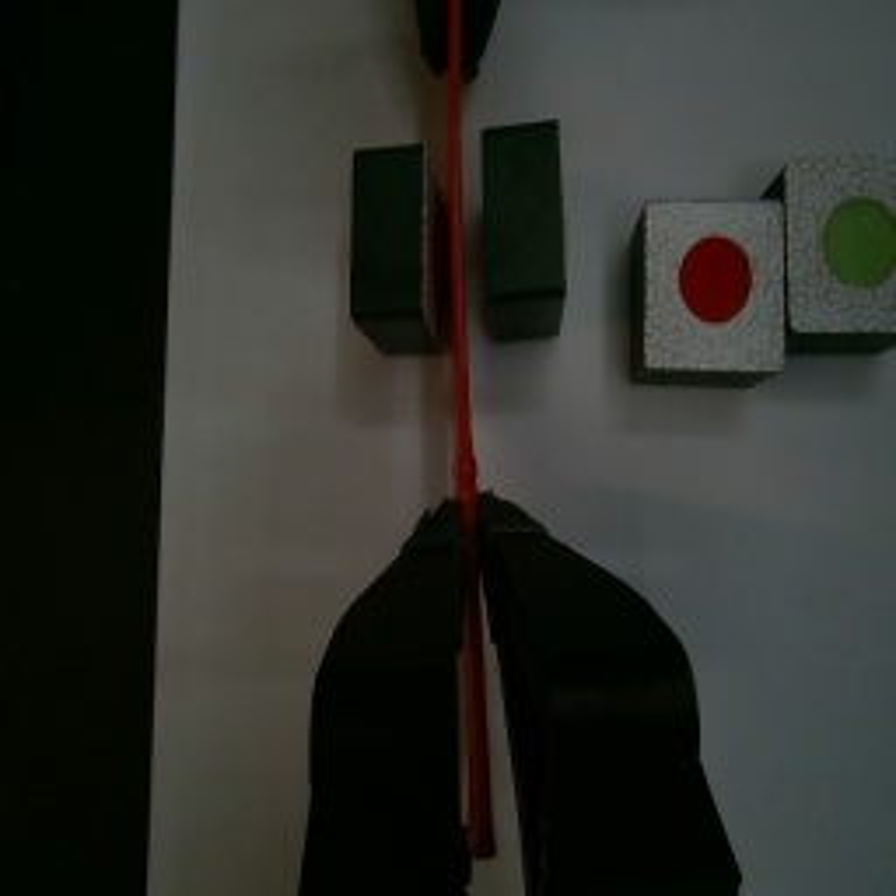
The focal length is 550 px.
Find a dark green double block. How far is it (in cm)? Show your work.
Location: (519, 162)
Endpoints: (484, 231), (561, 231)
Size in pixels = 561 - 484 = 77 px
Physical size ~ 1.7 cm
Depth = focal length * physical size / size in pixels = 550 * 1.7 / 77 = 12.1 cm
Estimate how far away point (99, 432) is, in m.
0.168
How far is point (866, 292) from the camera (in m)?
0.129
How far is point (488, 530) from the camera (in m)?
0.115
